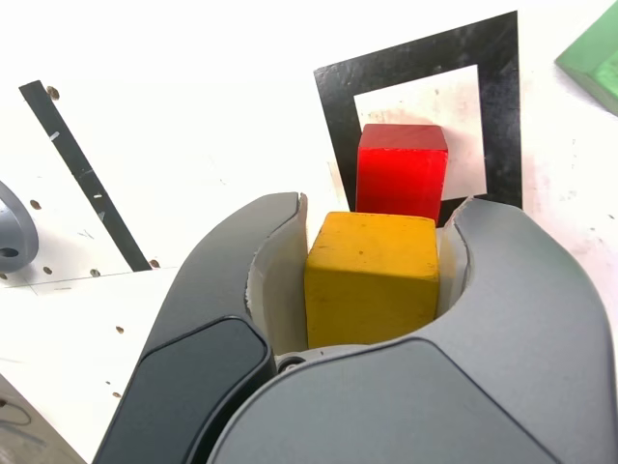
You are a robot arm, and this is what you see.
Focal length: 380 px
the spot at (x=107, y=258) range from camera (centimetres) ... 30.8
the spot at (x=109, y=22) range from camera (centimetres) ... 20.9
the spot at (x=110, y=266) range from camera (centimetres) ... 31.3
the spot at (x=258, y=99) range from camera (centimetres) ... 21.3
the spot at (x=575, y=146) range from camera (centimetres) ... 19.0
